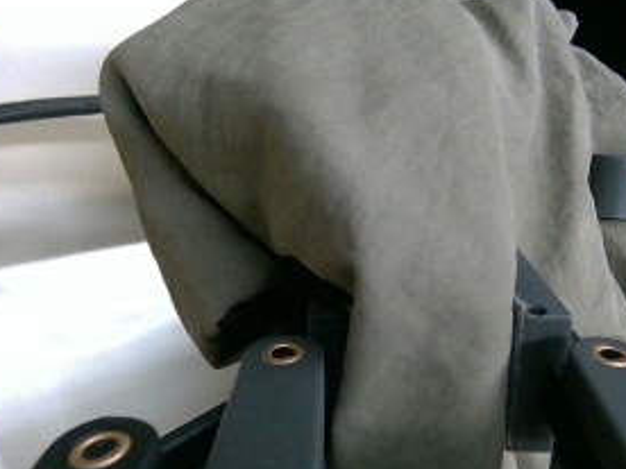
Find the depth of the surface at [261, 3]. In centimeters, please.
Answer:
8.8 centimeters
What's the depth to the surface at [112, 225] in centimeters?
Answer:
22.5 centimeters
Could you estimate how far the surface at [168, 200] is from the camera in centimeters?
Answer:
9.1 centimeters
distance from the surface at [75, 177] to the cloth at [404, 198] in centimeters?
Answer:
19.2 centimeters
Please report the distance between the lens and the cloth at [404, 198]. In centimeters, please.
Answer:
7.3 centimeters
Measure the surface at [445, 422] to the surface at [261, 3], straight line. In centimeters, please.
Answer:
7.6 centimeters
What's the range from the camera to the surface at [472, 354] in centimeters?
Answer:
6.9 centimeters
